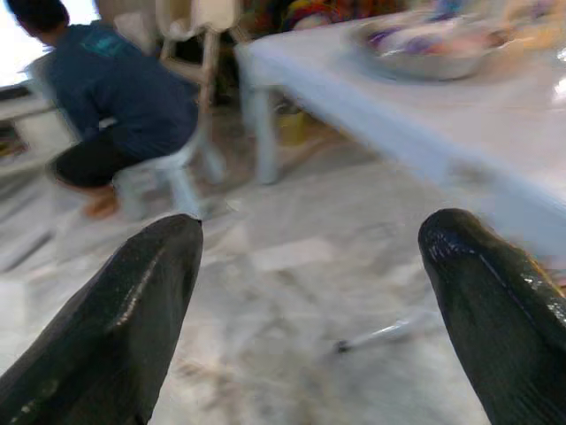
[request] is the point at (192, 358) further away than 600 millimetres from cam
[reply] Yes
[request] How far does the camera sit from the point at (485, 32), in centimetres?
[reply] 39.2 centimetres
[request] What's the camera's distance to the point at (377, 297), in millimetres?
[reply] 1049 millimetres
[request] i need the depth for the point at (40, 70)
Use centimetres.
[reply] 105.4 centimetres
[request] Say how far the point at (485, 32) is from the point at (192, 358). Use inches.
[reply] 36.7 inches
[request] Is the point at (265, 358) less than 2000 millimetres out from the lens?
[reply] Yes
